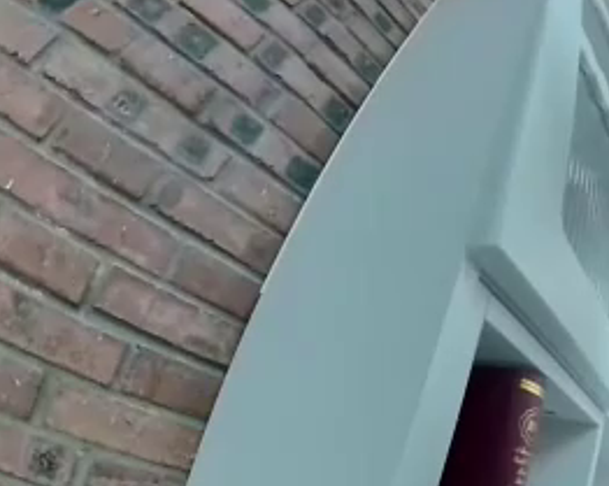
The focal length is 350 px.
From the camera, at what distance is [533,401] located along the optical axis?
0.165 meters

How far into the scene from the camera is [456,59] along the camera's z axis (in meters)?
0.314

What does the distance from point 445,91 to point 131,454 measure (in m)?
0.443

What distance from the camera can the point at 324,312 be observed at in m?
0.224

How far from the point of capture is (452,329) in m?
0.136

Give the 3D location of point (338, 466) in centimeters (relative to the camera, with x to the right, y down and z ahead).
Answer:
(1.0, 9.8, 13.7)

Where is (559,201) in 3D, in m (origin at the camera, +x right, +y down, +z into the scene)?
(0.148, -0.034, 0.178)

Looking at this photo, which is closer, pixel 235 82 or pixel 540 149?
pixel 540 149

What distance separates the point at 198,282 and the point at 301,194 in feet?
0.551

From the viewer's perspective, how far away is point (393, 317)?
0.163m

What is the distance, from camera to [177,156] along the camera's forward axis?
0.407 metres

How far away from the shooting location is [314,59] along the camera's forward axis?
0.521m

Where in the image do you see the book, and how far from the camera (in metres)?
[489, 442], 0.157 metres

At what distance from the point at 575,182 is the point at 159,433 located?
44.8 centimetres

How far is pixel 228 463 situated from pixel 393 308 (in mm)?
172

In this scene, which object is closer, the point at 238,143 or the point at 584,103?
the point at 584,103

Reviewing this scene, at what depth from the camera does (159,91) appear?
16.12 inches

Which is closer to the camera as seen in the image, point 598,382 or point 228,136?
point 598,382
